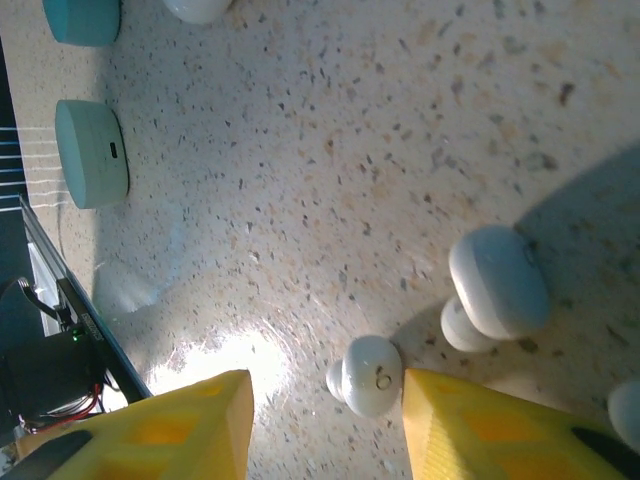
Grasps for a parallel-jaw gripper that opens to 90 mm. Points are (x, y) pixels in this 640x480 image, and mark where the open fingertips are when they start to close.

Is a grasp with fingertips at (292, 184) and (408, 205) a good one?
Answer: No

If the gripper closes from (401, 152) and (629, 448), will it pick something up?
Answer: Yes

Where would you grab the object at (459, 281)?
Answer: [[416, 263], [628, 328]]

